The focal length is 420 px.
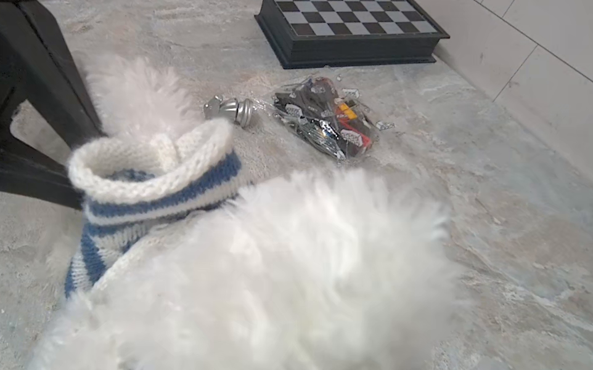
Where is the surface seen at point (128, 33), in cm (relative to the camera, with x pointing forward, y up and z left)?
(52.6, 18.7, 22.6)

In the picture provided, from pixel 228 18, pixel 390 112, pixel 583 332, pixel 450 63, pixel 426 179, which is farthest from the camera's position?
pixel 450 63

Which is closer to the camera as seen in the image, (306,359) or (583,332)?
(306,359)

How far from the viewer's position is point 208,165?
0.135m

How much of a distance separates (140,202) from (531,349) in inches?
15.27

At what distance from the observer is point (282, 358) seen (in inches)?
3.09

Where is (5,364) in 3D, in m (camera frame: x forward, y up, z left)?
(0.250, -0.117, 0.202)

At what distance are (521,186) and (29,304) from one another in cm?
52.9

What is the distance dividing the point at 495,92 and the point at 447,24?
12.4cm

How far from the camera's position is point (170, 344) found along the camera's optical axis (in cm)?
8.3

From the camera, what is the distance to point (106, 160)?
0.432 ft

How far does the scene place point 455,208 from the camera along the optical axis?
48.6 cm

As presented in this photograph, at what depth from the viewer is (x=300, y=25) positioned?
57.3 cm

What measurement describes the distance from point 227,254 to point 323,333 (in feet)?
0.092

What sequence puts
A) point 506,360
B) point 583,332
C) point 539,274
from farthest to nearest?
point 539,274 → point 583,332 → point 506,360

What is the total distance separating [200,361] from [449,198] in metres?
0.451

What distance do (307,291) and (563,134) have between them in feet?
2.102

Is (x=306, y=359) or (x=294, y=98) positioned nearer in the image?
(x=306, y=359)

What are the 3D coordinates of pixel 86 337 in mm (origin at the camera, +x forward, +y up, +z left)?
(100, -38, 56)

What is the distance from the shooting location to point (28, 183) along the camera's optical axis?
0.143 meters

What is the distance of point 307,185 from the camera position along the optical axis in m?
0.107

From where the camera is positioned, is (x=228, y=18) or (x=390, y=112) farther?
(x=228, y=18)

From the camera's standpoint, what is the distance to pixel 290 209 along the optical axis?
10.2 centimetres
